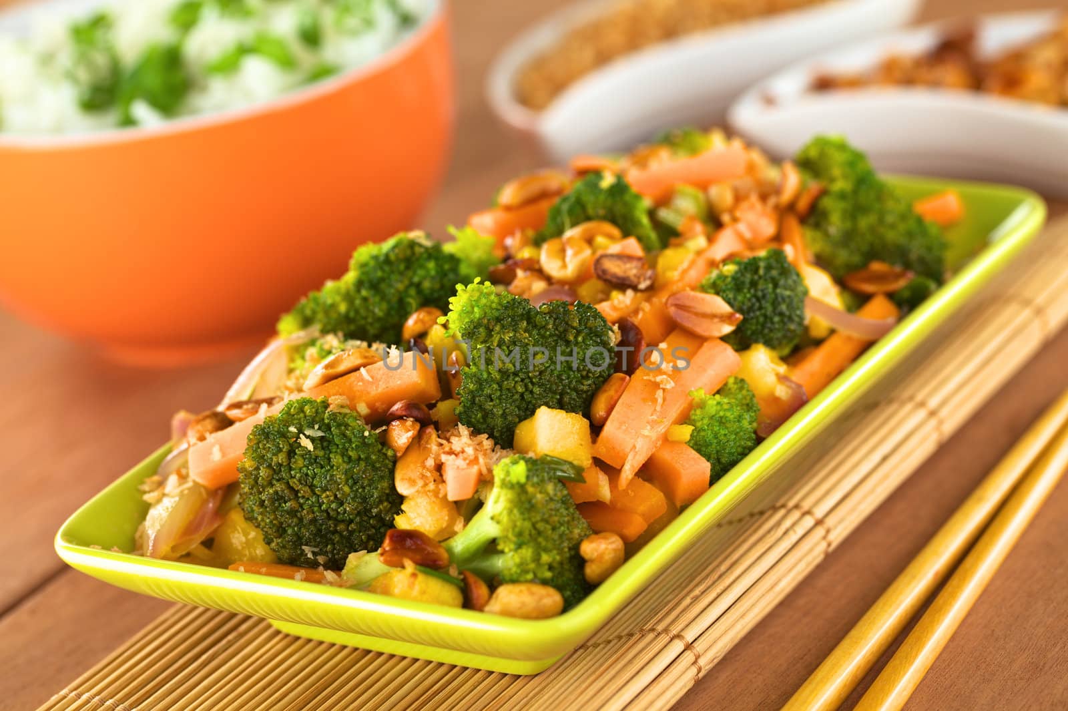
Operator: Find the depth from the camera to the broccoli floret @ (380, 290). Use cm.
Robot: 41.8 centimeters
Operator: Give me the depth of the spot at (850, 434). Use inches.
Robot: 16.8 inches
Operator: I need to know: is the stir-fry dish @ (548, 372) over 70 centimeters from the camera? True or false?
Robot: False
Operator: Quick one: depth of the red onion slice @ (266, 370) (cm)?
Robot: 42.1 centimeters
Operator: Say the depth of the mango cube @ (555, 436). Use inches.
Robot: 14.5 inches
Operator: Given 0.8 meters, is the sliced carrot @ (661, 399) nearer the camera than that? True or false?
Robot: True
